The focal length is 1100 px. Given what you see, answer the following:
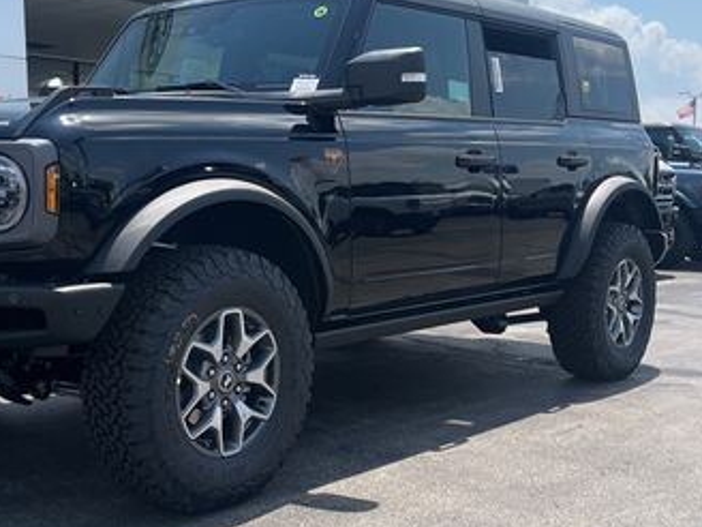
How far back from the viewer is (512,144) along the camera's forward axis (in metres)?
5.58

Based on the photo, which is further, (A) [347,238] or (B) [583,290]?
(B) [583,290]

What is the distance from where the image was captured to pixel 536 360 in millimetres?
7237

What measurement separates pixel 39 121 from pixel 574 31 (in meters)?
3.81

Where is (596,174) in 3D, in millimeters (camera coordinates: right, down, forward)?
(1365, -499, 6296)

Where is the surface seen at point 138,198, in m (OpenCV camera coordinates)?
(-0.72, -0.22, 3.70)

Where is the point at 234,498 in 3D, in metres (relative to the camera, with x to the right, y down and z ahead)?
(-0.42, 0.84, 3.97)

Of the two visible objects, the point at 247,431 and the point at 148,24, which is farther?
the point at 148,24

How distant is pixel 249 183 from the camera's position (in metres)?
4.03

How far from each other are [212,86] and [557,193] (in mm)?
2167

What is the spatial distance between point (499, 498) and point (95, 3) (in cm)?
1340

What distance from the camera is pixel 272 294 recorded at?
4.03m

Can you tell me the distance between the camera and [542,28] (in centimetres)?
611

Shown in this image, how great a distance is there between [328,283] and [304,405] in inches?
20.1

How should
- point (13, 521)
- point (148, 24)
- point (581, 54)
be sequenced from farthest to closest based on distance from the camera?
1. point (581, 54)
2. point (148, 24)
3. point (13, 521)

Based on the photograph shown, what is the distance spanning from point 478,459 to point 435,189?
1197 millimetres

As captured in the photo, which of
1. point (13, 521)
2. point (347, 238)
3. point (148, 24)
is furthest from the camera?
point (148, 24)

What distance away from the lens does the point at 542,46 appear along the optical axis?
6.14 metres

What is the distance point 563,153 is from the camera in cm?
600

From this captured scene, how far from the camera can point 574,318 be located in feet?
20.4

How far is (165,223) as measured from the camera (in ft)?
12.0

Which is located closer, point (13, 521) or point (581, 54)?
point (13, 521)

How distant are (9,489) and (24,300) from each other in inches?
45.8
